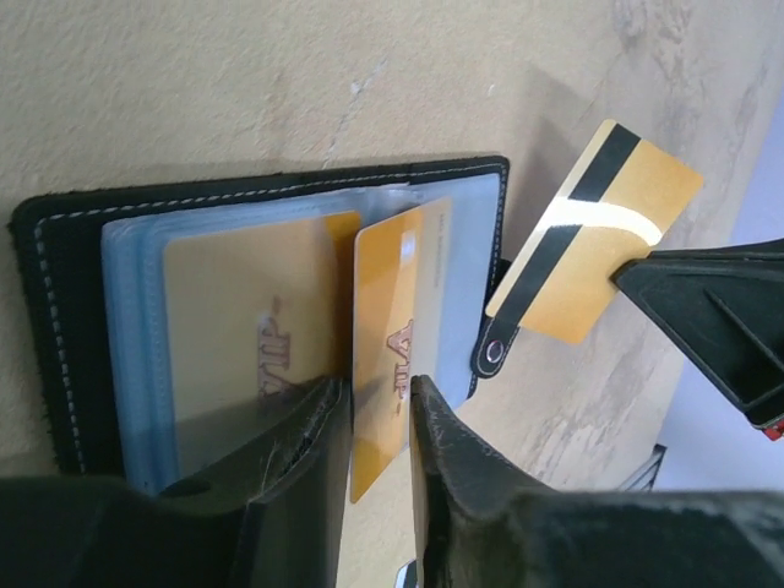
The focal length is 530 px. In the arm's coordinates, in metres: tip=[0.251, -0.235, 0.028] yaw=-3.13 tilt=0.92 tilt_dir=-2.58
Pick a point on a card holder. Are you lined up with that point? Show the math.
Card holder: pixel (58, 221)
Going straight down, the gripper lands at: (363, 379)
Error right in the picture ≈ -0.063 m
Error up in the picture ≈ 0.058 m
Picture right, in the arm's axes = (cos(yaw), sin(yaw)) = (cos(-3.13), sin(-3.13)) = (-1.000, -0.012)
Picture up, in the arm's axes = (-sin(yaw), cos(yaw)) = (0.012, -1.000)
Move = error right × picture right + error up × picture up = -0.063 × (-1.000, -0.012) + 0.058 × (0.012, -1.000) = (0.064, -0.057) m
Goal = tip + move = (0.251, -0.235) + (0.064, -0.057) = (0.315, -0.292) m
Length of the move = √(0.064² + (-0.057)²) = 0.086 m
Lined up (within 0.02 m)? 0.086 ≥ 0.02, so no
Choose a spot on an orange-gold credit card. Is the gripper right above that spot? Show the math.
Orange-gold credit card: pixel (625, 195)
Going straight down, the gripper lands at: (363, 379)
Error right in the picture ≈ 0.113 m
Error up in the picture ≈ 0.041 m
Picture right, in the arm's axes = (cos(yaw), sin(yaw)) = (cos(-3.13), sin(-3.13)) = (-1.000, -0.012)
Picture up, in the arm's axes = (-sin(yaw), cos(yaw)) = (0.012, -1.000)
Move = error right × picture right + error up × picture up = 0.113 × (-1.000, -0.012) + 0.041 × (0.012, -1.000) = (-0.113, -0.042) m
Goal = tip + move = (0.251, -0.235) + (-0.113, -0.042) = (0.138, -0.277) m
Length of the move = √((-0.113)² + (-0.042)²) = 0.121 m
Lined up (within 0.02 m)? 0.121 ≥ 0.02, so no
